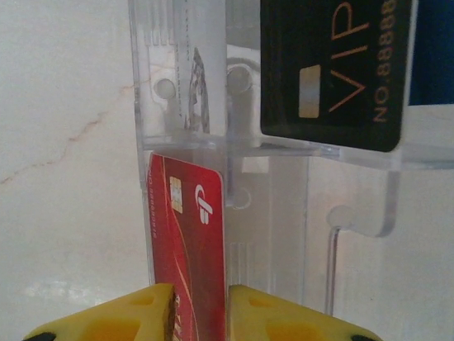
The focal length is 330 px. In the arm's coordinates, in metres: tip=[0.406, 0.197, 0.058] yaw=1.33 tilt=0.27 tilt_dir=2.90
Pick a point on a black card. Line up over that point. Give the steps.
Black card: at (331, 59)
Spot straight below the gripper: (202, 299)
Offset right in the image: about 0.024 m
Offset up in the image: about 0.062 m
Image right, in the arm's axes = (cos(yaw), sin(yaw)) = (cos(1.33), sin(1.33)) = (0.238, 0.971)
Image up, in the arm's axes = (-sin(yaw), cos(yaw)) = (-0.971, 0.238)
Move = offset right * image right + offset up * image up = 0.024 * (0.238, 0.971) + 0.062 * (-0.971, 0.238) = (-0.054, 0.038) m
Target = tip + move = (0.406, 0.197) + (-0.054, 0.038) = (0.352, 0.235) m
Distance to move = sqrt((-0.054)^2 + 0.038^2) = 0.066 m
Lined up to begin with (within 0.02 m)? 0.066 >= 0.02, so no
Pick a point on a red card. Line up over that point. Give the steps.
Red card: at (186, 224)
Spot straight below the gripper: (202, 299)
Offset right in the image: about -0.004 m
Offset up in the image: about 0.022 m
Image right, in the arm's axes = (cos(yaw), sin(yaw)) = (cos(1.33), sin(1.33)) = (0.238, 0.971)
Image up, in the arm's axes = (-sin(yaw), cos(yaw)) = (-0.971, 0.238)
Move = offset right * image right + offset up * image up = -0.004 * (0.238, 0.971) + 0.022 * (-0.971, 0.238) = (-0.022, 0.001) m
Target = tip + move = (0.406, 0.197) + (-0.022, 0.001) = (0.384, 0.198) m
Distance to move = sqrt((-0.022)^2 + 0.001^2) = 0.022 m
Lined up to begin with (within 0.02 m)? 0.022 >= 0.02, so no
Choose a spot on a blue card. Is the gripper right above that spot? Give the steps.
Blue card: at (438, 43)
Spot straight below the gripper: (202, 299)
Offset right in the image: about 0.037 m
Offset up in the image: about 0.063 m
Image right, in the arm's axes = (cos(yaw), sin(yaw)) = (cos(1.33), sin(1.33)) = (0.238, 0.971)
Image up, in the arm's axes = (-sin(yaw), cos(yaw)) = (-0.971, 0.238)
Move = offset right * image right + offset up * image up = 0.037 * (0.238, 0.971) + 0.063 * (-0.971, 0.238) = (-0.052, 0.051) m
Target = tip + move = (0.406, 0.197) + (-0.052, 0.051) = (0.354, 0.248) m
Distance to move = sqrt((-0.052)^2 + 0.051^2) = 0.073 m
Lined up (within 0.02 m)? 0.073 >= 0.02, so no
